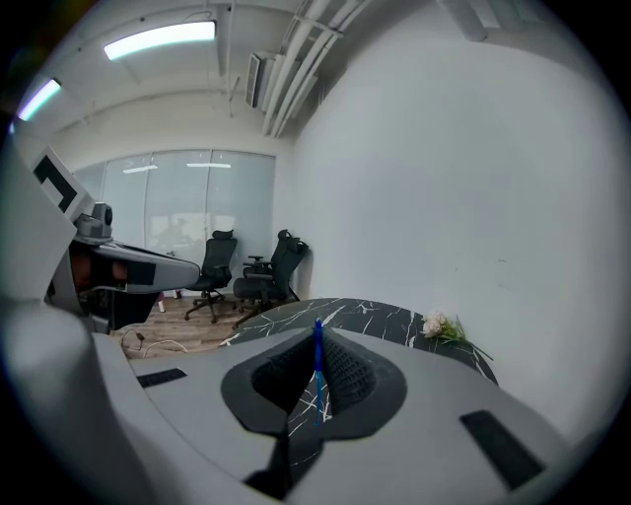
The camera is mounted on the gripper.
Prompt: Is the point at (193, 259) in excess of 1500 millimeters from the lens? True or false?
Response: True.

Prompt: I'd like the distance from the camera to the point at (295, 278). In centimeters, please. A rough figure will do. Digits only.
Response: 232

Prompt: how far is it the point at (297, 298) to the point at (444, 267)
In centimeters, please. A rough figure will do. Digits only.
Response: 210

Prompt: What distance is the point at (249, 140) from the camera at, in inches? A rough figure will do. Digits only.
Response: 87

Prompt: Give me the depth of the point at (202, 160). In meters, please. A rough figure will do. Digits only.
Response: 1.92

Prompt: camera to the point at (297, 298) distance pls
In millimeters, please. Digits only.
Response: 2308

